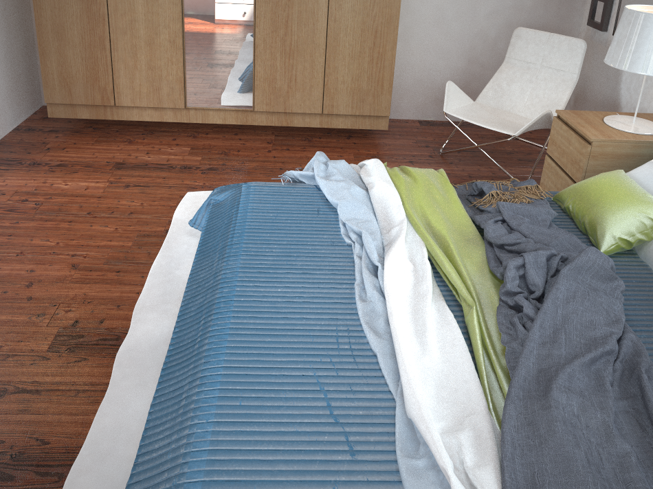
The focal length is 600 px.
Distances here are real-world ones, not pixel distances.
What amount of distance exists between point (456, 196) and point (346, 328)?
2.99ft

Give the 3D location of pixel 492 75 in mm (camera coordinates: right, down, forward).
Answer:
(1229, -1233, 4298)

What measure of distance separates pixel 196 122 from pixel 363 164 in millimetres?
1510

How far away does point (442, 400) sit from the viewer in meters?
1.61

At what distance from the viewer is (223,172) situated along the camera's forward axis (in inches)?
137

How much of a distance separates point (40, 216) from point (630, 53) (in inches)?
116

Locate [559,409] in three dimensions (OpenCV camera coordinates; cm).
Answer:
(53, 37, 146)

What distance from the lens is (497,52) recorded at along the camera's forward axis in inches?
166

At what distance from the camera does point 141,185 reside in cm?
328

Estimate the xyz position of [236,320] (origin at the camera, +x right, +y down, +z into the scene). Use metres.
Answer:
(-0.27, 0.23, 1.89)

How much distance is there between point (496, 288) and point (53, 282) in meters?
1.74

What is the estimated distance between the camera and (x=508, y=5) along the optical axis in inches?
159

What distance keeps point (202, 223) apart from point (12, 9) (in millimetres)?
2214

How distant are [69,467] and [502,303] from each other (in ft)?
4.35

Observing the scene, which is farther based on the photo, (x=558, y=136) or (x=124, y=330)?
(x=558, y=136)

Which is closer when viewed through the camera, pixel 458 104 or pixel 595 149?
pixel 595 149

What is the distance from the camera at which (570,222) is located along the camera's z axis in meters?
2.55

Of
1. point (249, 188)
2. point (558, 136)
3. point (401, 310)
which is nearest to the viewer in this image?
point (401, 310)

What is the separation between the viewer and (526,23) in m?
4.10

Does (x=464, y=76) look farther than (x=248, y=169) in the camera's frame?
Yes

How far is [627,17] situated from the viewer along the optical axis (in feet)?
8.95

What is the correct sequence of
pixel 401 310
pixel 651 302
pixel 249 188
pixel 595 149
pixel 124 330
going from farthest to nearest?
pixel 595 149 → pixel 249 188 → pixel 124 330 → pixel 651 302 → pixel 401 310

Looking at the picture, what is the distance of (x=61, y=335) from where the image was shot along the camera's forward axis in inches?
88.2
